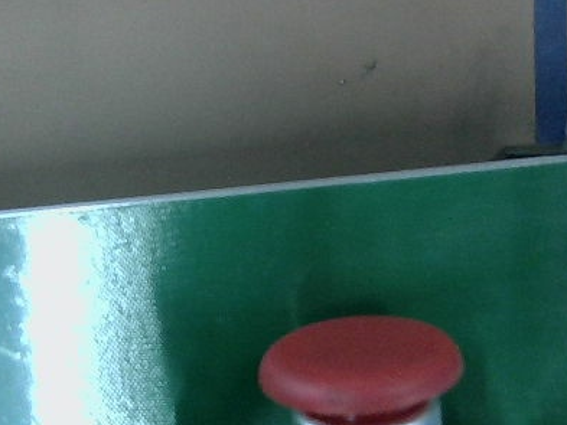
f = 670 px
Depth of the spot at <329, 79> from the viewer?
8.5 in
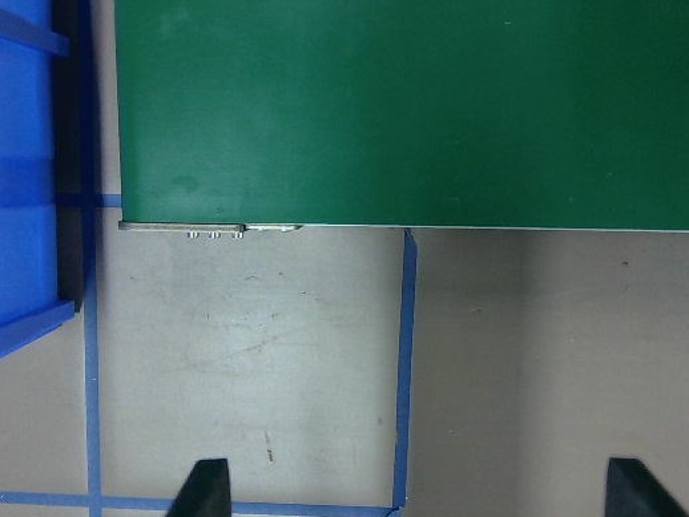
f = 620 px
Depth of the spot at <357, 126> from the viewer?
15.0 in
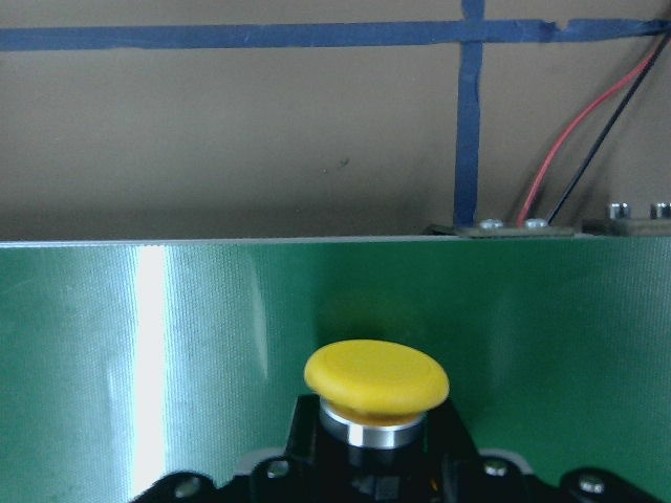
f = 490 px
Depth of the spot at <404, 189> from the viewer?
8.9 in
